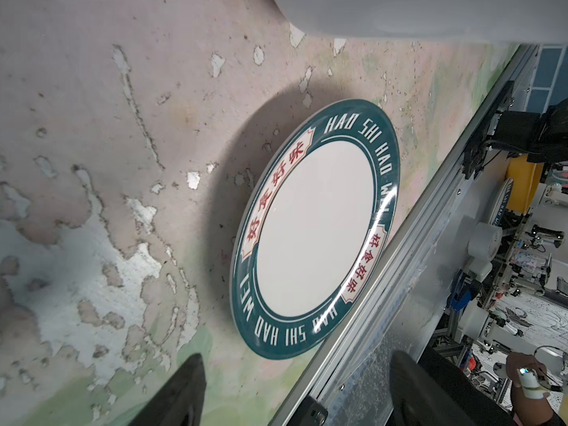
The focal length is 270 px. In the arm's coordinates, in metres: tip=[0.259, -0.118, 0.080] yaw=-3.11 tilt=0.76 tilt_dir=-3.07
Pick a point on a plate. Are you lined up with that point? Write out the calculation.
Plate: at (315, 225)
Where the gripper would land if lowered vertically: (198, 270)
Error right in the image: about 0.091 m
Error up in the image: about -0.008 m (measured in the arm's xy plane; from this camera angle, the point appears above the landing spot)
Image right, in the arm's axes = (cos(yaw), sin(yaw)) = (cos(-3.11), sin(-3.11)) = (-1.000, -0.032)
Image up, in the arm's axes = (-sin(yaw), cos(yaw)) = (0.032, -1.000)
Move = error right * image right + error up * image up = 0.091 * (-1.000, -0.032) + (-0.008) * (0.032, -1.000) = (-0.091, 0.005) m
New position = tip + move = (0.259, -0.118) + (-0.091, 0.005) = (0.168, -0.113) m
Distance to move = sqrt((-0.091)^2 + 0.005^2) = 0.091 m
Lined up (within 0.02 m)? 0.091 >= 0.02, so no
